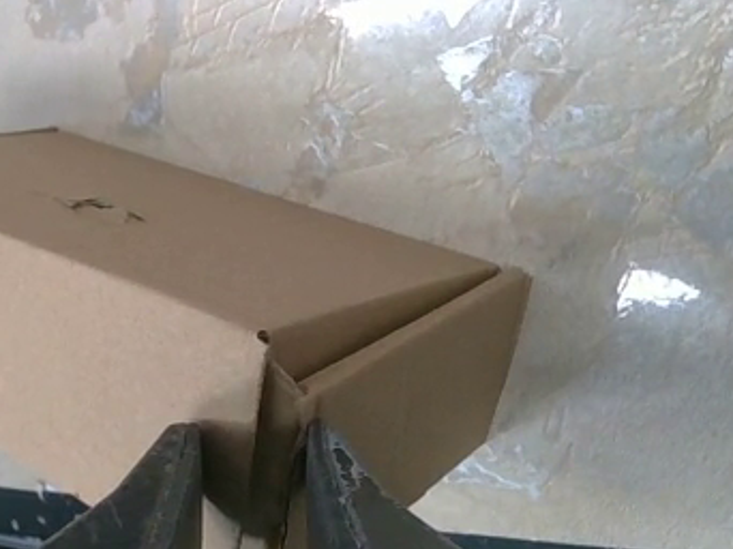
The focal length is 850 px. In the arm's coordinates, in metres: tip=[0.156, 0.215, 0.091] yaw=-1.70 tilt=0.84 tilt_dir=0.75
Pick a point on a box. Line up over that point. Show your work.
Box: pixel (80, 275)
Where the gripper would land: (492, 314)
Gap right in the picture ≈ -0.041 m
Gap up in the picture ≈ 0.024 m
Picture right, in the arm's axes = (cos(yaw), sin(yaw)) = (cos(-1.70), sin(-1.70)) = (-0.129, -0.992)
Picture up, in the arm's axes = (-sin(yaw), cos(yaw)) = (0.992, -0.129)
Move = gap right * picture right + gap up * picture up = -0.041 * (-0.129, -0.992) + 0.024 * (0.992, -0.129) = (0.029, 0.038) m
Goal = tip + move = (0.156, 0.215) + (0.029, 0.038) = (0.185, 0.253) m
Distance to move = sqrt(0.029^2 + 0.038^2) = 0.048 m
Lined up already (within 0.02 m)? 0.048 >= 0.02, so no
